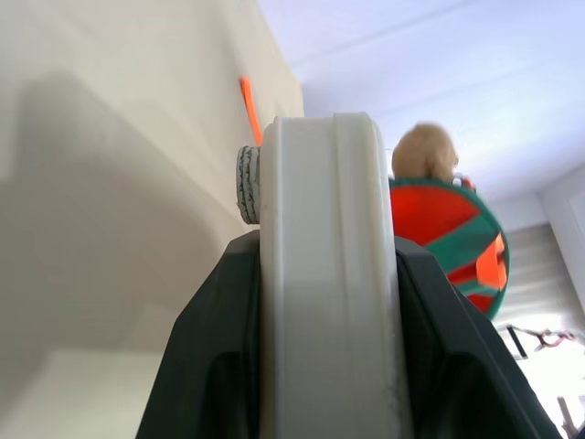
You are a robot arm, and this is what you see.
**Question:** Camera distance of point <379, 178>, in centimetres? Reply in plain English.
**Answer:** Seen from the camera, point <379, 178> lies at a depth of 7.7 centimetres.

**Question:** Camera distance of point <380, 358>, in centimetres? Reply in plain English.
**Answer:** Seen from the camera, point <380, 358> lies at a depth of 6.4 centimetres.

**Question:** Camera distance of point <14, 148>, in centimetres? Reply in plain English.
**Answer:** Seen from the camera, point <14, 148> lies at a depth of 11.7 centimetres.

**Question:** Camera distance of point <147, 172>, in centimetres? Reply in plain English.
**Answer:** Seen from the camera, point <147, 172> lies at a depth of 18.6 centimetres.

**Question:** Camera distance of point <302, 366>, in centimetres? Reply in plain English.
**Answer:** Seen from the camera, point <302, 366> lies at a depth of 6.4 centimetres.

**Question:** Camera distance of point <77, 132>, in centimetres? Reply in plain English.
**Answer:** Seen from the camera, point <77, 132> lies at a depth of 14.5 centimetres.

